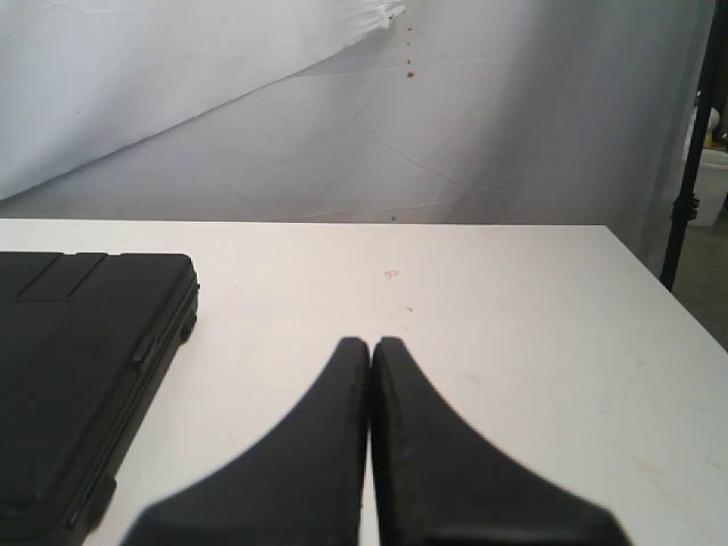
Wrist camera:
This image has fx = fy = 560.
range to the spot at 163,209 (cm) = 100.6
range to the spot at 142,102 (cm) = 92.0
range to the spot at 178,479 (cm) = 36.0
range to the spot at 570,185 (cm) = 103.1
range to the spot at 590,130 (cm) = 98.7
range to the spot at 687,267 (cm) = 243.2
